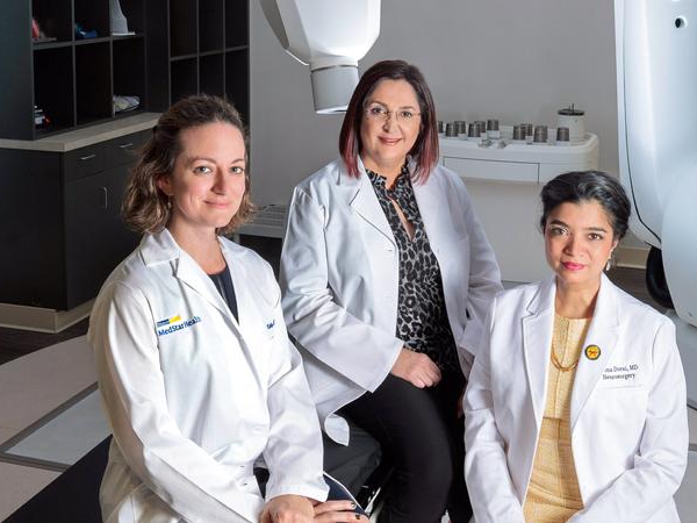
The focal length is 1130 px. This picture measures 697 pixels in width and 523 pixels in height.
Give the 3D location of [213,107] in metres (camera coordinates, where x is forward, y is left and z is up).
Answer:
(2.01, 0.24, 0.27)

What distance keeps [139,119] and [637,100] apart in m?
2.37

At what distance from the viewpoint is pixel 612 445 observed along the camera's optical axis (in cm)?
213

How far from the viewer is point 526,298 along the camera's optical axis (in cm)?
227

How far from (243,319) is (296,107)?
171 inches

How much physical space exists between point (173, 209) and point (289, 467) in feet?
1.66

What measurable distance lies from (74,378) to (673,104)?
2.36 m

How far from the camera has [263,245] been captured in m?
6.19

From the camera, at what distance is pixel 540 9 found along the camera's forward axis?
5.68 metres

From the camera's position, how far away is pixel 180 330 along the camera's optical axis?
1.93 m

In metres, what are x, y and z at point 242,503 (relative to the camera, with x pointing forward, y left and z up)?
(1.94, 0.18, -0.41)

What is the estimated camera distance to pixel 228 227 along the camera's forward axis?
7.05 ft

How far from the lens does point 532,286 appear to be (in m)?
2.29

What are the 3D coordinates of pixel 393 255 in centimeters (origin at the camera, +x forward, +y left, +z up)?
(251, -10, 1)

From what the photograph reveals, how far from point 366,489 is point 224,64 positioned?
417 cm

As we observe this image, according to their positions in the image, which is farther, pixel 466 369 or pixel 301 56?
pixel 466 369

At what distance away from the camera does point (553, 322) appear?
87.3 inches

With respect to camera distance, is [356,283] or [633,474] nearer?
[633,474]

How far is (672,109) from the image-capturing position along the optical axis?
155 inches

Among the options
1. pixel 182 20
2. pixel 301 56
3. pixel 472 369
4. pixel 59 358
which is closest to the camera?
pixel 301 56

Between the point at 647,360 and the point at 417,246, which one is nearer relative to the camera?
the point at 647,360

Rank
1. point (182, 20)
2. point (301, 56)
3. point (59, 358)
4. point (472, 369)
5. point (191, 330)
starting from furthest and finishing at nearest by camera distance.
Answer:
point (182, 20), point (59, 358), point (472, 369), point (191, 330), point (301, 56)

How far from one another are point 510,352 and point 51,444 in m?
1.90
